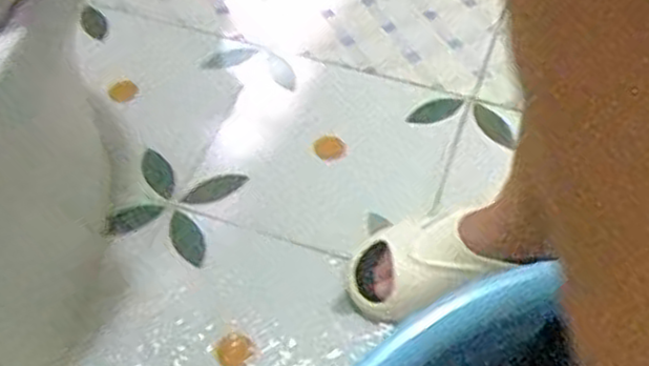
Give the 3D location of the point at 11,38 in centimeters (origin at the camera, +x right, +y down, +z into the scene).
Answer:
(-22.4, -10.3, 55.5)

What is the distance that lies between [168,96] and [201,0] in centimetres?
19.9

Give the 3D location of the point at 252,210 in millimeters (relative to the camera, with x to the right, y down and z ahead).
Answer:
(-86, 33, 944)

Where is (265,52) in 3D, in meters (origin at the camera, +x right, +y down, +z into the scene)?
(-0.085, -0.187, 1.115)

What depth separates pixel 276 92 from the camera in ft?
3.474

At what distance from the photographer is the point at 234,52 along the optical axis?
1115 mm

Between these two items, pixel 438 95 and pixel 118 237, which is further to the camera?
pixel 438 95

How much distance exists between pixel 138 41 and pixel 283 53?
8.09 inches

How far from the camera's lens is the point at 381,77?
1.088 meters

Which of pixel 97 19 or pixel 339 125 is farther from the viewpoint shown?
pixel 97 19

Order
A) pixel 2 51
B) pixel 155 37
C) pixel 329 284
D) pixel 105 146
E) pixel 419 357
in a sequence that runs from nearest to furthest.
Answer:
1. pixel 419 357
2. pixel 2 51
3. pixel 329 284
4. pixel 105 146
5. pixel 155 37

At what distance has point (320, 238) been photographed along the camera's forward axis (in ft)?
3.005

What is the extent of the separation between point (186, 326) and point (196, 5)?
516 mm

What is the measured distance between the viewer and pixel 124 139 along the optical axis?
1007 millimetres

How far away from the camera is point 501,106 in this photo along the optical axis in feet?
3.467

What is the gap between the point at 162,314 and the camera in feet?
2.799

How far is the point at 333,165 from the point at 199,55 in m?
0.264

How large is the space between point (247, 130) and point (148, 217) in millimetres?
176

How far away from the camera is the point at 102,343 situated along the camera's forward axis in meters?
0.836

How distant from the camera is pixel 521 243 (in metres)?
0.803

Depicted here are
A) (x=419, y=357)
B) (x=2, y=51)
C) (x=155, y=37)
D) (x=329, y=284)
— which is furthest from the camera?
(x=155, y=37)

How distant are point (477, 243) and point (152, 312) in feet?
1.168

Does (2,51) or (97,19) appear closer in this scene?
(2,51)
